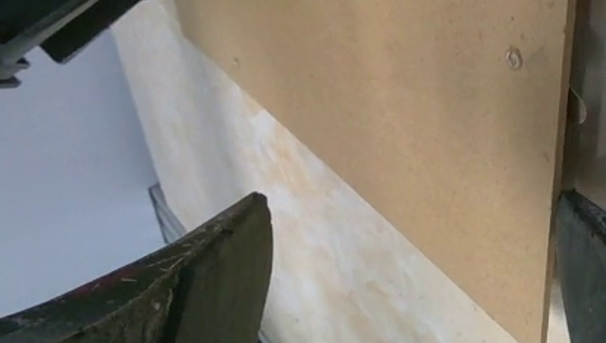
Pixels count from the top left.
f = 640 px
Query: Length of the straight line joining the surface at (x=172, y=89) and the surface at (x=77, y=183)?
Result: 28.7 centimeters.
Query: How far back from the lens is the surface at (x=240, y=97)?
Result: 35.4 centimeters.
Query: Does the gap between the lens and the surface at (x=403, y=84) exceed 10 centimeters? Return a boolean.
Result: True
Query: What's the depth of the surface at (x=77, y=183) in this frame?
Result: 73.0 centimeters.
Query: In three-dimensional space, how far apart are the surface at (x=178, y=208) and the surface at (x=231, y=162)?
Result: 25.3 centimeters.
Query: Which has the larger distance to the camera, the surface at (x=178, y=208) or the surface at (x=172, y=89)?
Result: The surface at (x=178, y=208).
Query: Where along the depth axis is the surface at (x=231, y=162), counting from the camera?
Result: 42.3 centimeters.
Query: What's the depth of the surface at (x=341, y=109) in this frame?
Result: 23.6 centimeters.
